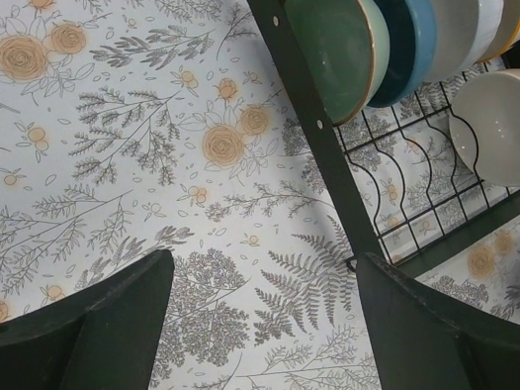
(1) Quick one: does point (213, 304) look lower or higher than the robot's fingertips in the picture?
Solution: Lower
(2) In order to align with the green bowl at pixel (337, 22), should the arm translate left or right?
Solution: Right
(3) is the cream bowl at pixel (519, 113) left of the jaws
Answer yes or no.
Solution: No
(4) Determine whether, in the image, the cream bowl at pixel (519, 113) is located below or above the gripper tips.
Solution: Above
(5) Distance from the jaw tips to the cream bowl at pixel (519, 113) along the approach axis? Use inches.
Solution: 8.6 inches
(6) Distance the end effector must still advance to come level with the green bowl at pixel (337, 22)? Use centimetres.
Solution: 23.1 centimetres
